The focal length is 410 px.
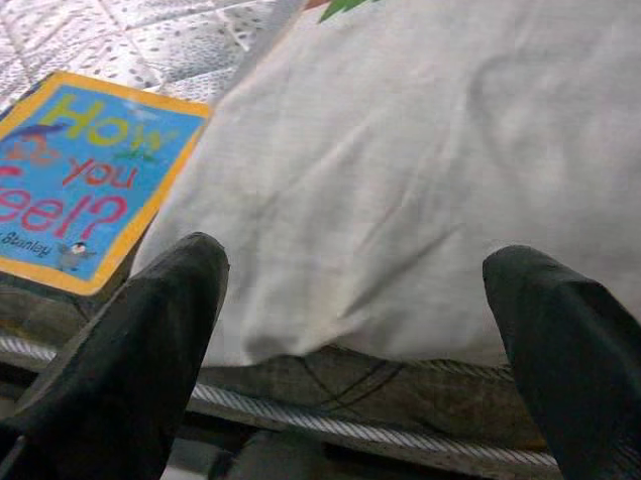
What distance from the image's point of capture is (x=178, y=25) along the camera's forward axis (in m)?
0.44

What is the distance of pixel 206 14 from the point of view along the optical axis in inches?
17.77

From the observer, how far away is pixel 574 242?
14.3cm

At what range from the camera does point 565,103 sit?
14.5 cm

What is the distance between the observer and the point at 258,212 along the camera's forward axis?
18.0cm

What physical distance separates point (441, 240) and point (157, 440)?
0.12 meters

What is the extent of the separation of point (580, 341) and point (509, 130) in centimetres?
10.2

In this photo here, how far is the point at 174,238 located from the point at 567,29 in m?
0.19

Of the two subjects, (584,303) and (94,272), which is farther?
(94,272)

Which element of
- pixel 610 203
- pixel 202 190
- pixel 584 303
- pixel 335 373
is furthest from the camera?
pixel 335 373

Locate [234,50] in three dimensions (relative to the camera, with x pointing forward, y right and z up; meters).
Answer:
(0.418, -0.088, 0.194)

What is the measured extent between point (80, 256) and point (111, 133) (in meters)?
0.12

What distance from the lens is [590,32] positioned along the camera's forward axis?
0.490 feet

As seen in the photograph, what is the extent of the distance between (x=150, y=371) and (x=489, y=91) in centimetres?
14.5

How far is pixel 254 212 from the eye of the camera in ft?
0.59

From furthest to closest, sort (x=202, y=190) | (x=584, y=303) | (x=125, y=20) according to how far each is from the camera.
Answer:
(x=125, y=20) → (x=202, y=190) → (x=584, y=303)

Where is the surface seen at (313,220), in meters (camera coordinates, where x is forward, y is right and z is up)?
(0.171, -0.003, 0.008)

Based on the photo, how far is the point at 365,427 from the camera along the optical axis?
0.854ft

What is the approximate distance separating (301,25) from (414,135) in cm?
9.0

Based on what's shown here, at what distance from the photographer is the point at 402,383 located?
0.24 metres

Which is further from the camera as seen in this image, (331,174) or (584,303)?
(331,174)

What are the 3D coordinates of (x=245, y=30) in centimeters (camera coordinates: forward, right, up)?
(43.9, -8.0, 22.6)

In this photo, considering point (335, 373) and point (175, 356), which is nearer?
point (175, 356)
